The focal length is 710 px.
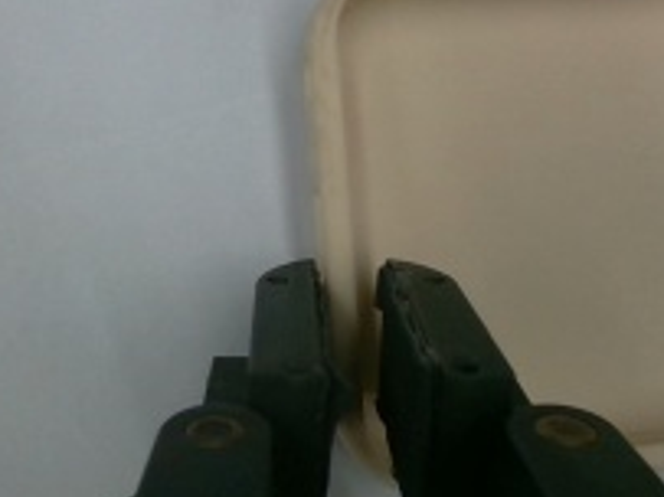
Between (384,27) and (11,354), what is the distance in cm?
7.8

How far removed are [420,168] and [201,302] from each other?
0.134 feet

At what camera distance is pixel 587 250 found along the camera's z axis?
0.12 m

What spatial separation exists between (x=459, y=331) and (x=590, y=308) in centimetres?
4.8

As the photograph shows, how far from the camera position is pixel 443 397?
0.07 m

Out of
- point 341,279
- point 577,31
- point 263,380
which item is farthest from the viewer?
point 577,31

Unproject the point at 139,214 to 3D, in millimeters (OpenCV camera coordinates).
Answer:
(-30, -5, 110)

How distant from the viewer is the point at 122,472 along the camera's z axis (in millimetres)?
110

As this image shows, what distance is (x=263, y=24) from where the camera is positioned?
11.2 cm

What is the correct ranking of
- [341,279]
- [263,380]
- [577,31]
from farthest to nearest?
[577,31]
[341,279]
[263,380]

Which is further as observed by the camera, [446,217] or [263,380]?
[446,217]

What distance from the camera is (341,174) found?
111 millimetres

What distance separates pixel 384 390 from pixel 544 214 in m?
0.04

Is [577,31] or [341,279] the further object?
[577,31]

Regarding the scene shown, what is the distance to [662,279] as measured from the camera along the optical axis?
0.393ft

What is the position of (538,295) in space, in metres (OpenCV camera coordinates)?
(0.033, 0.008, 0.117)

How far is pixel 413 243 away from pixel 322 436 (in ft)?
0.15

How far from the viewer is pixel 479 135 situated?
116mm

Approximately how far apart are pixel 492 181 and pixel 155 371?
62 millimetres

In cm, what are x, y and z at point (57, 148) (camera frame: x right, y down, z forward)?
(-4.2, -1.5, 10.8)

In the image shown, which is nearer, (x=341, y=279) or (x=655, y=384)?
(x=341, y=279)

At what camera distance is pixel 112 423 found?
0.11 metres

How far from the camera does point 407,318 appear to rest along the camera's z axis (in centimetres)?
8.3
